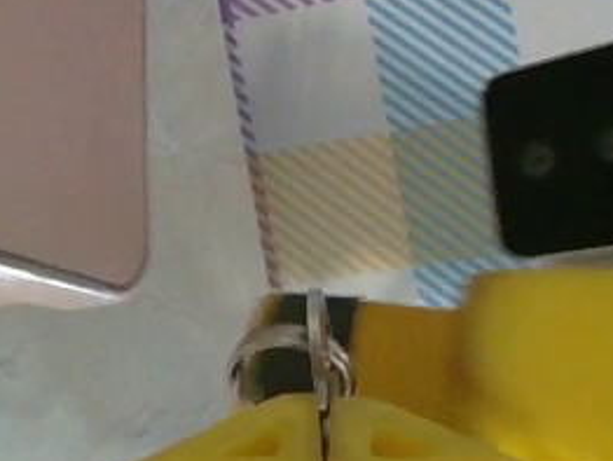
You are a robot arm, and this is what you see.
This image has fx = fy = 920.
Tell me the distance between the key at x=319, y=349 and the point at x=586, y=314. Report lengths in cm.
Answer: 3.4 centimeters.
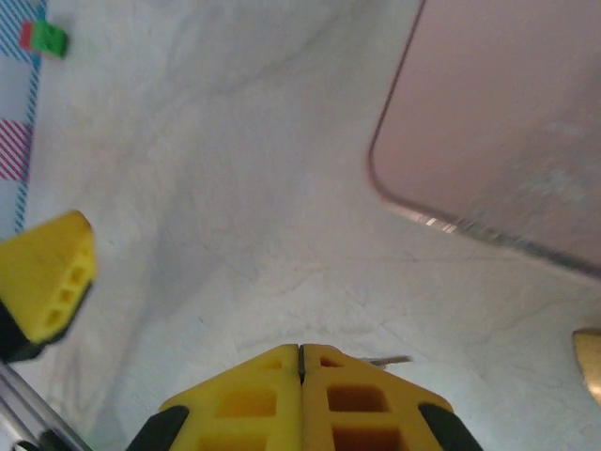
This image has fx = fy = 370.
Tell me the distance between the pale table at x=235, y=188 and the point at x=256, y=232. Report lengths in cm.
Answer: 3.9 centimeters.
